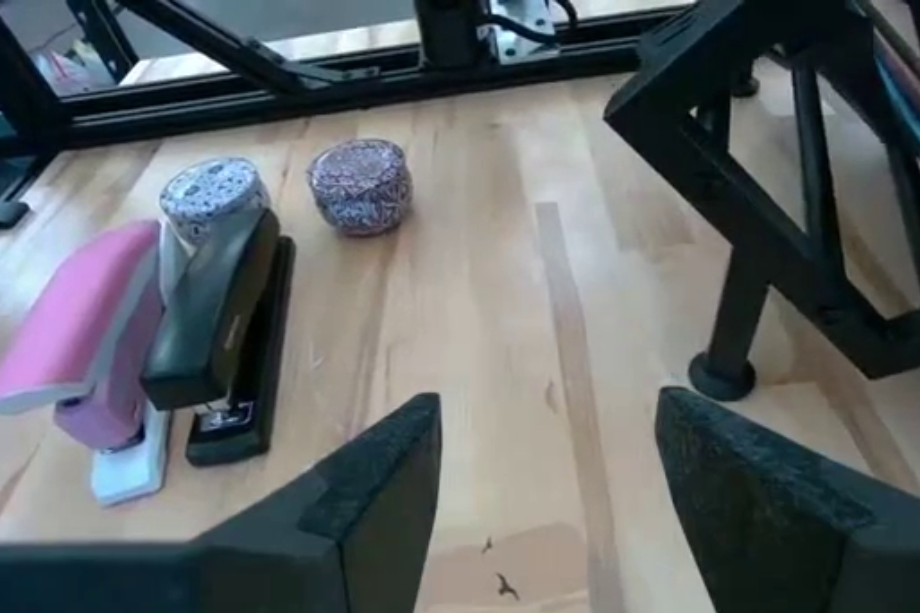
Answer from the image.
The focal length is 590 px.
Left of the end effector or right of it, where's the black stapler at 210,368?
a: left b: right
a: left
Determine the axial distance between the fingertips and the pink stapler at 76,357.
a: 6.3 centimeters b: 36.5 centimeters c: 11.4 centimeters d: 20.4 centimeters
c: 11.4 centimeters
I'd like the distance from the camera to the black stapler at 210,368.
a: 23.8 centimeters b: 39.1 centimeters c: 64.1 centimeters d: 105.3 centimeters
a: 23.8 centimeters
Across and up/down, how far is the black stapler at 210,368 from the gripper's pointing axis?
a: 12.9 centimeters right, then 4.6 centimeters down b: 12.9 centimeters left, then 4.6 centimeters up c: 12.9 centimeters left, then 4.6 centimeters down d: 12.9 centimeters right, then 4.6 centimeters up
c: 12.9 centimeters left, then 4.6 centimeters down
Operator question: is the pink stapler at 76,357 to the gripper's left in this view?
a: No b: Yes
b: Yes
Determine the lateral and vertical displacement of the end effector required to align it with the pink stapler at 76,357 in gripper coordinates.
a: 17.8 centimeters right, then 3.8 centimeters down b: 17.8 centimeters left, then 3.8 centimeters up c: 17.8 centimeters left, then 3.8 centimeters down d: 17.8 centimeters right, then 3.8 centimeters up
c: 17.8 centimeters left, then 3.8 centimeters down
